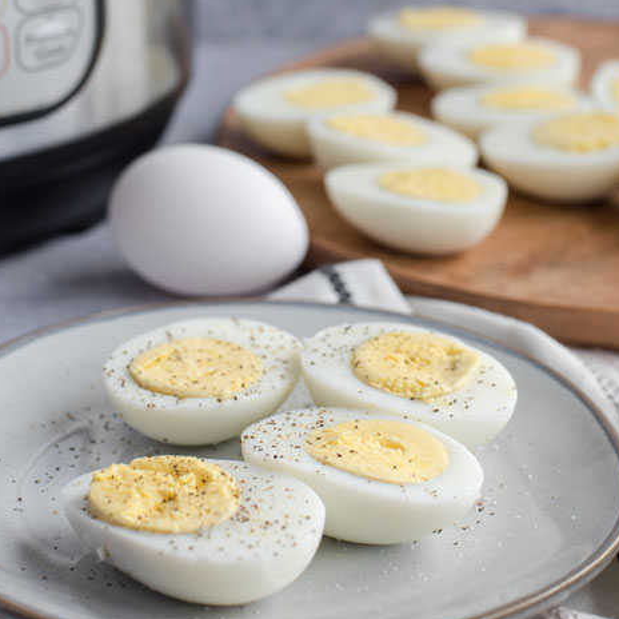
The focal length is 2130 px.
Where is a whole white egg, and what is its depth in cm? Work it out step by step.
Position in the image: (207, 222)
Endpoints: (111, 198), (306, 246)
Size in the image = √((306 − 111)² + (246 − 198)²) = 201 px
Real size ≈ 5.6 cm
Distance from the camera = focal length × real size / size in the image = 2130 × 5.6 / 201 = 59.3 cm
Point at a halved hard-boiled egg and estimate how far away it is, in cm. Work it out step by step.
Position in the image: (196, 524)
Endpoints: (63, 506), (319, 540)
Size in the image = √((319 − 63)² + (540 − 506)²) = 258 px
Real size ≈ 5.4 cm
Distance from the camera = focal length × real size / size in the image = 2130 × 5.4 / 258 = 44.6 cm
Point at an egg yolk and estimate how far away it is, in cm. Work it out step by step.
Position in the image: (163, 494)
Endpoints: (88, 494), (239, 494)
Size in the image = 239 − 88 = 151 px
Real size ≈ 3.2 cm
Distance from the camera = focal length × real size / size in the image = 2130 × 3.2 / 151 = 45.1 cm
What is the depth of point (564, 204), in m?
0.678
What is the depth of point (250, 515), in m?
0.444
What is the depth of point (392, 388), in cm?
49.2
